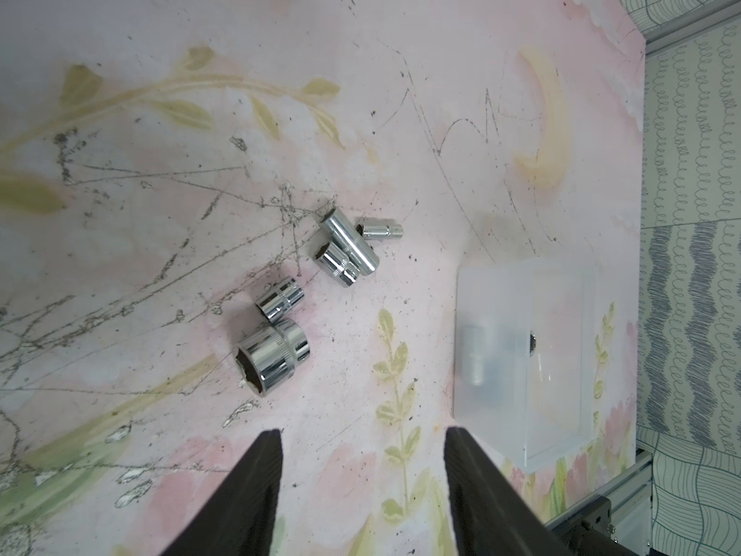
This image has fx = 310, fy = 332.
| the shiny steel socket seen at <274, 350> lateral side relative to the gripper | Left |
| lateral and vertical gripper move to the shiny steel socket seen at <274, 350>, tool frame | 4.6 cm left, then 2.1 cm down |
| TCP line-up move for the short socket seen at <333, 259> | 1.9 cm left, then 0.4 cm up |
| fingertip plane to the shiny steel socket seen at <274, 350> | 6.6 cm |
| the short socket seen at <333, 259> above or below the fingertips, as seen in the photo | Above |
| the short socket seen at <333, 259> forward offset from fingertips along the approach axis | 11.9 cm |
